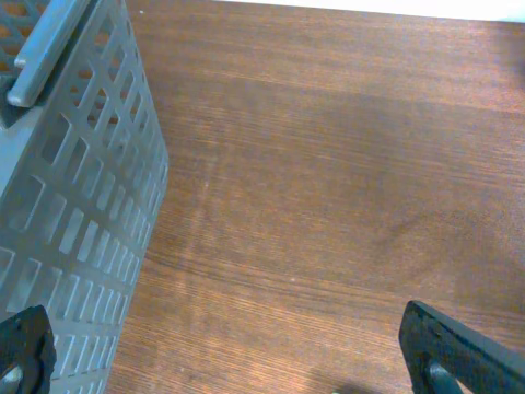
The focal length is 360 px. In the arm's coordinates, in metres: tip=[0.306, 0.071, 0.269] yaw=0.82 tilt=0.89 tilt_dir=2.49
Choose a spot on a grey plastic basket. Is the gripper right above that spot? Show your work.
Grey plastic basket: pixel (42, 245)
Where the gripper would land: (262, 351)
Offset right in the picture ≈ -0.108 m
Offset up in the picture ≈ 0.045 m
Picture right, in the arm's axes = (cos(yaw), sin(yaw)) = (cos(0.82), sin(0.82)) = (0.682, 0.731)
Picture up, in the arm's axes = (-sin(yaw), cos(yaw)) = (-0.731, 0.682)
Move = offset right × picture right + offset up × picture up = -0.108 × (0.682, 0.731) + 0.045 × (-0.731, 0.682) = (-0.107, -0.048) m
New position = tip + move = (0.306, 0.071) + (-0.107, -0.048) = (0.199, 0.023) m
Distance to move = √((-0.107)² + (-0.048)²) = 0.117 m
Lined up (within 0.02 m)? 0.117 ≥ 0.02, so no
